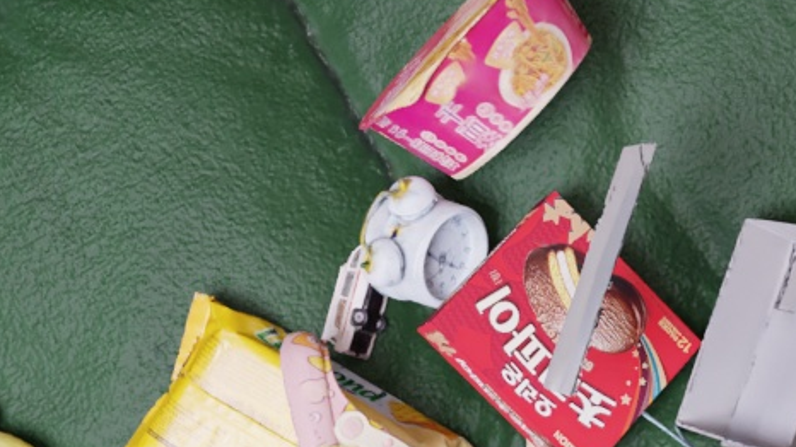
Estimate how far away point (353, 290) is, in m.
1.126
